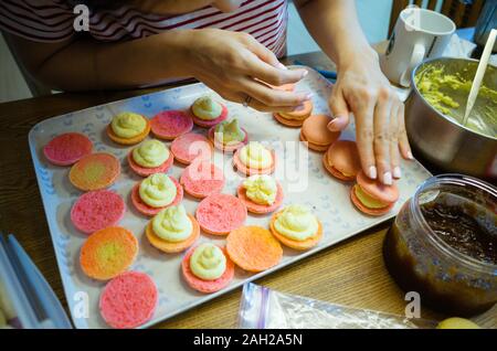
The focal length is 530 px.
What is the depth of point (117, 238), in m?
0.46
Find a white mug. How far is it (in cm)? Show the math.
Position in the image: (415, 42)
Endpoints: (387, 76), (440, 13)
Size in the image = √((440 - 387)² + (76 - 13)²) = 82 px
Actual size ≈ 9.8 cm
Depth = focal length × actual size / size in the image = 530 × 9.8 / 82 = 63.3 cm
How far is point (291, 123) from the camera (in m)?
0.60
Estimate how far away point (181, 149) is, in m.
0.55
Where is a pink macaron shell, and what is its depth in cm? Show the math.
Position in the image: (128, 300)
Endpoints: (105, 321), (151, 279)
Size in the image = √((151 - 105)² + (321 - 279)²) = 62 px
Actual size ≈ 5.0 cm
Depth = focal length × actual size / size in the image = 530 × 5.0 / 62 = 42.7 cm
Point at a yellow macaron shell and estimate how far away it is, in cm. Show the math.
Position in the image: (296, 223)
Endpoints: (276, 219), (318, 226)
Size in the image = √((318 - 276)² + (226 - 219)²) = 43 px
Actual size ≈ 3.9 cm
Depth = focal length × actual size / size in the image = 530 × 3.9 / 43 = 48.1 cm
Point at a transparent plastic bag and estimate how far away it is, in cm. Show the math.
Position in the image: (312, 314)
Endpoints: (241, 305), (435, 325)
Size in the image = √((435 - 241)² + (325 - 305)²) = 195 px
Actual size ≈ 15.5 cm
Depth = focal length × actual size / size in the image = 530 × 15.5 / 195 = 42.1 cm
